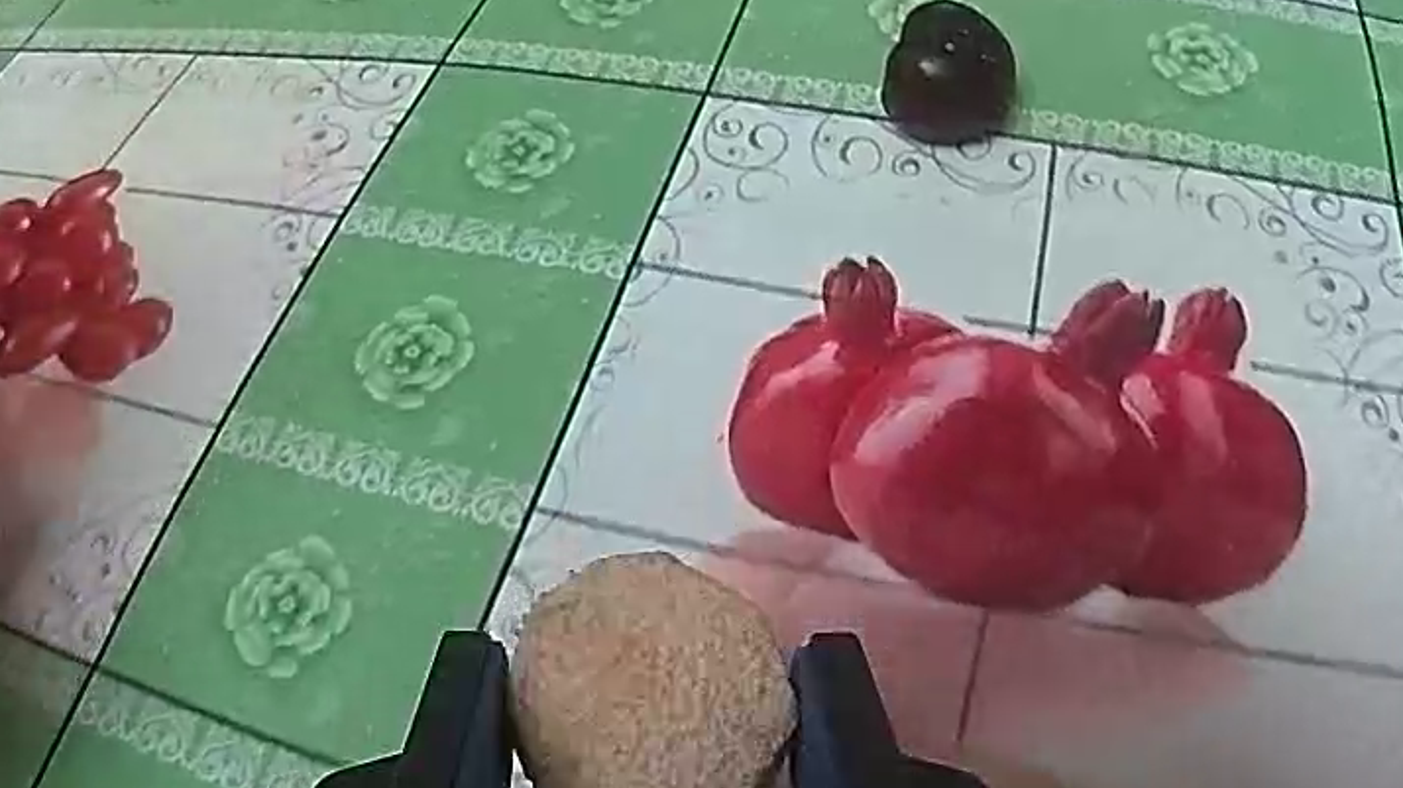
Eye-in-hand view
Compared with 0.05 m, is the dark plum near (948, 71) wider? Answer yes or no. no
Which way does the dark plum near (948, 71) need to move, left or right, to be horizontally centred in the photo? left
